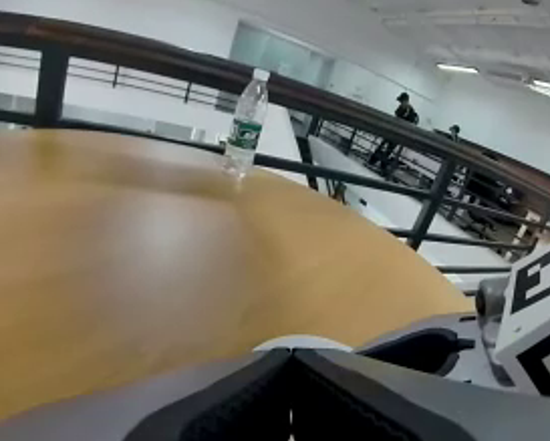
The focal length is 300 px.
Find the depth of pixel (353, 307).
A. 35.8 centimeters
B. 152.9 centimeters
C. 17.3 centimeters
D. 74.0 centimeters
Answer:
A
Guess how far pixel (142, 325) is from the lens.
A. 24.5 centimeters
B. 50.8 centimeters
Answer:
A
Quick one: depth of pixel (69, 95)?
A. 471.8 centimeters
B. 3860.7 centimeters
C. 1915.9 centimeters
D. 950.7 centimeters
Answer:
A
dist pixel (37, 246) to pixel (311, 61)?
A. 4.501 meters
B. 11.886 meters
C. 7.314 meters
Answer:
C
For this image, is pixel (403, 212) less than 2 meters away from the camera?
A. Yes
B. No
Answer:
B
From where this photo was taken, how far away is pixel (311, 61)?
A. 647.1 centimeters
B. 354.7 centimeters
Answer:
A
